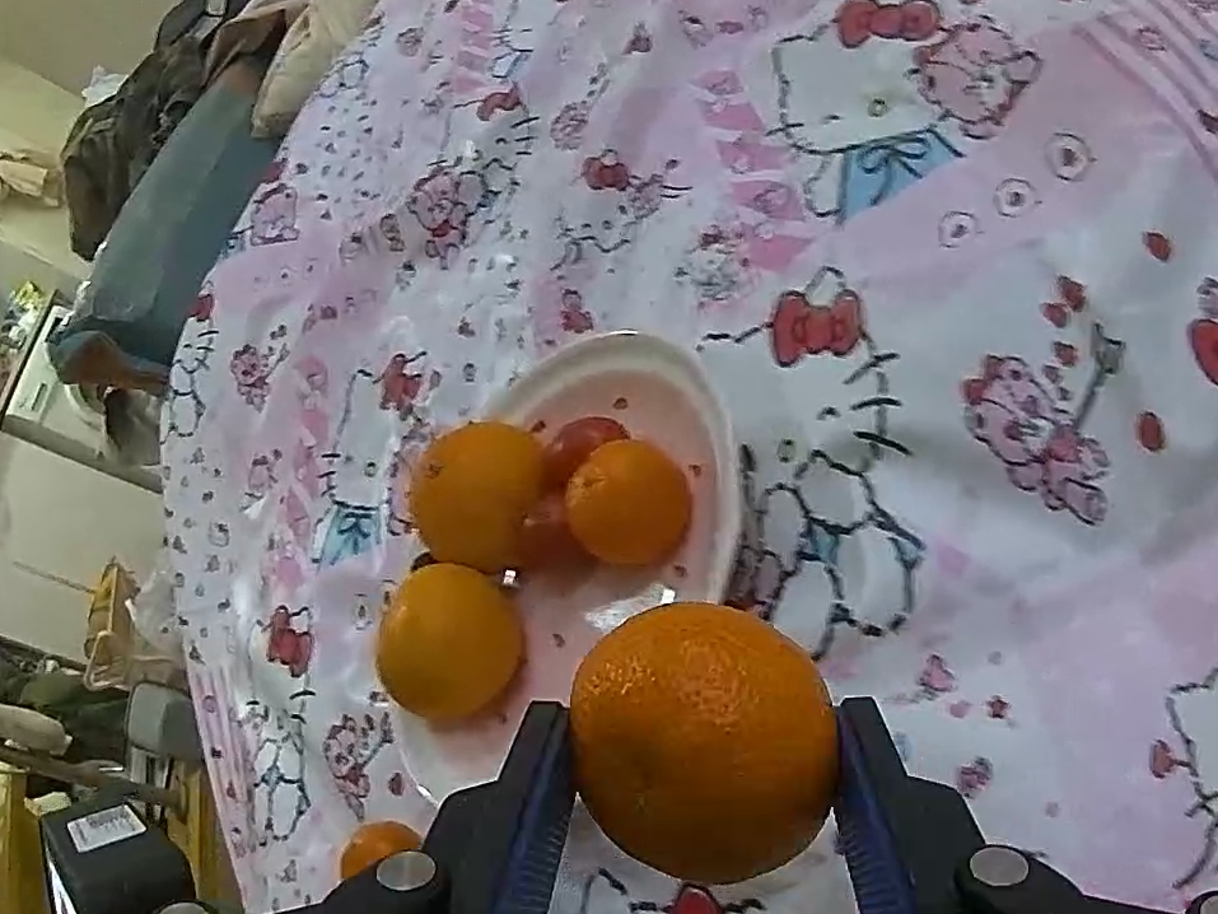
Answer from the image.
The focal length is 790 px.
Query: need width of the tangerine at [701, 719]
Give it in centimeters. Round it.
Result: 4 centimeters
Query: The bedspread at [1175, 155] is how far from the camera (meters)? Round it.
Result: 0.18 meters
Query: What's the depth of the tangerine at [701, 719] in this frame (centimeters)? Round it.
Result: 10 centimeters
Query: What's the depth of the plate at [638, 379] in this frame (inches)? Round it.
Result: 12 inches
